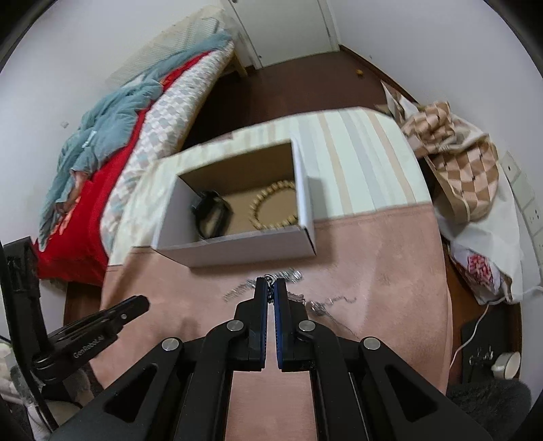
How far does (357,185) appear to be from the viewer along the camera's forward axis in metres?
0.249

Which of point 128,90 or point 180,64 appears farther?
point 180,64

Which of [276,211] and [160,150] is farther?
[160,150]

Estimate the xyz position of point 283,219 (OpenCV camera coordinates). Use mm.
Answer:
(17, -14, 261)

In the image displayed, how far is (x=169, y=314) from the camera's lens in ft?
0.836

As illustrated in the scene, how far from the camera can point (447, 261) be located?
0.498 metres

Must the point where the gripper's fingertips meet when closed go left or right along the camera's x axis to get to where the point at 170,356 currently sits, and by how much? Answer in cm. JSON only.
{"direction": "left", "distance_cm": 3.3}

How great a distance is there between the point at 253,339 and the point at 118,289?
1.135 feet

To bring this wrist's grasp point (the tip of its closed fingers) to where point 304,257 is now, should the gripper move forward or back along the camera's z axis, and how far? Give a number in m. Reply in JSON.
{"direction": "forward", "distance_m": 0.102}

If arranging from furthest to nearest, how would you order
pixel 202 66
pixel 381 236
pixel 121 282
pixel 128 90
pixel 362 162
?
pixel 202 66, pixel 128 90, pixel 121 282, pixel 362 162, pixel 381 236

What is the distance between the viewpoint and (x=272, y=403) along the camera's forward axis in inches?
6.50

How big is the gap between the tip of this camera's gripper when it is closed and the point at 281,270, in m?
0.106

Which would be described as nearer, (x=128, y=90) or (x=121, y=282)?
(x=121, y=282)

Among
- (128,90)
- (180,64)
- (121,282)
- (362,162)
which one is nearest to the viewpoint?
(362,162)

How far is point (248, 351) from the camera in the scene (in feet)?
0.211

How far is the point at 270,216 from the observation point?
0.269 metres

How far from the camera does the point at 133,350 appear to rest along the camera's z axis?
24.5 cm

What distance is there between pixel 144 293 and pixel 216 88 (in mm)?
2192

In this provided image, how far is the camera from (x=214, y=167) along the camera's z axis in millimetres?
265

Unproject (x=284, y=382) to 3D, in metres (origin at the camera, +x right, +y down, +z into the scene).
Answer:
(0.015, 0.156, 0.174)

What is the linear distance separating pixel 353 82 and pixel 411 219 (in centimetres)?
142.8

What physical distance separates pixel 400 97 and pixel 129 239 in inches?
39.06

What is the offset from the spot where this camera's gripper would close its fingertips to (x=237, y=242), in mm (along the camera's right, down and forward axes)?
(-32, -25, 66)

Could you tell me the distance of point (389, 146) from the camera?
0.252 metres

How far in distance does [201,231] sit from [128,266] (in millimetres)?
157

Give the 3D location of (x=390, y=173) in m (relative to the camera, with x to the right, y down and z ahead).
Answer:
(0.160, -0.076, 0.238)

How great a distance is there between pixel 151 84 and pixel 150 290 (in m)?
0.948
